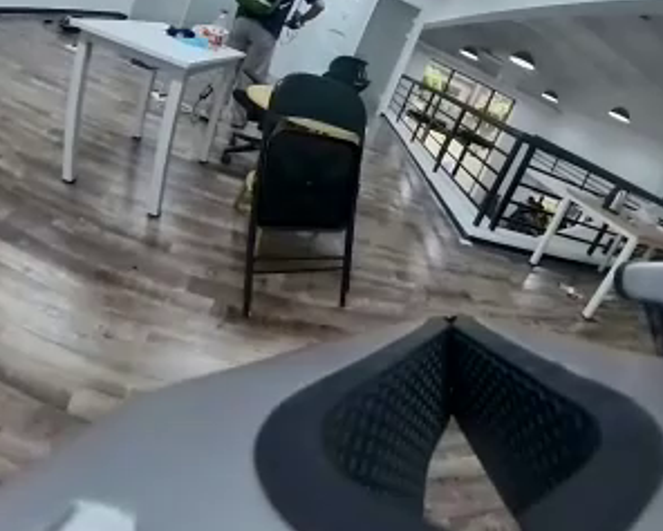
Checking: how far is the point at column 218, row 148 from my camera right now in meters?
2.52
how far is the point at column 303, row 274 from the point at column 153, row 140 in real life
(Unit: meters)
1.50
Looking at this photo, what's the depth of the point at column 153, row 140 in meters?
2.26
what's the real distance the point at column 249, row 30 to the point at column 218, row 148
(Unit: meters)
1.00
how far away is the point at column 278, row 310 from the point at column 142, row 28
(Unit: meters)
1.55
